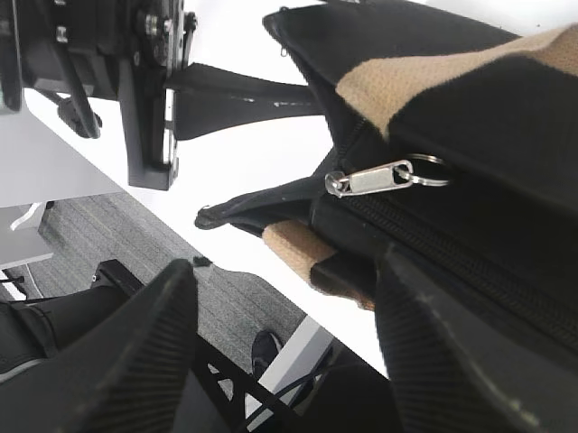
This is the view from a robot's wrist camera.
Would pixel column 72, row 269 be farther from the viewpoint than pixel column 362, row 327? (yes/no)
Yes
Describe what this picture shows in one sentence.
A black fabric item with tan parts and a silver zipper pull lies on a white table, with black robotic equipment at the left and blurry gripper fingers at the bottom.
How far from the camera would you say the zipper located at column 434, row 246 is?
15.6 centimetres
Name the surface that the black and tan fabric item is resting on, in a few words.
a white tabletop
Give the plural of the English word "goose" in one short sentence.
The plural of "goose" is "geese".
what is distance of pixel column 4, row 343 to the camera
40.6 centimetres
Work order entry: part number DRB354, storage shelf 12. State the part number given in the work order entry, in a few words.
DRB354
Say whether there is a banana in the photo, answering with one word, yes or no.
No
